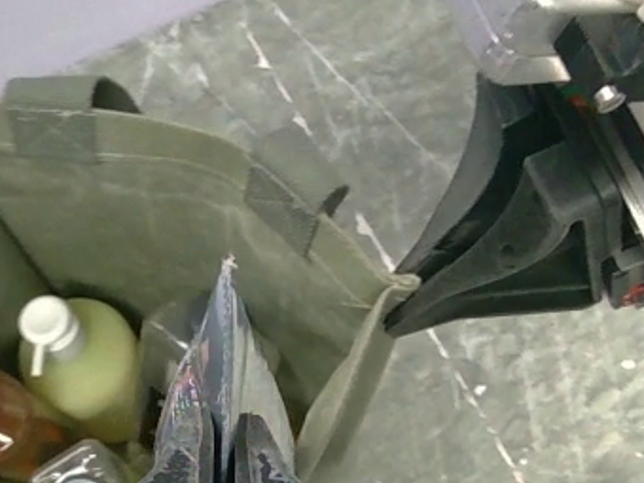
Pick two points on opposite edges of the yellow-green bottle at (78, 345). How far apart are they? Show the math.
Real span ~ 8.2 cm
Edge pixels: (78, 298), (78, 425)
Apparent span = 425 - 298 = 127 px
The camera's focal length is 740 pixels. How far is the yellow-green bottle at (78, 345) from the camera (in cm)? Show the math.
Depth = focal length * real span / apparent span = 740 * 8.2 / 127 = 47.8 cm
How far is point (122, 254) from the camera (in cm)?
44.9
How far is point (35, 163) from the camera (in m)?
0.366
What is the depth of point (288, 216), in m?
0.318
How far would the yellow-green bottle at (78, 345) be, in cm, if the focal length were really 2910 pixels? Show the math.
Depth = focal length * real span / apparent span = 2910 * 8.2 / 127 = 187.9 cm
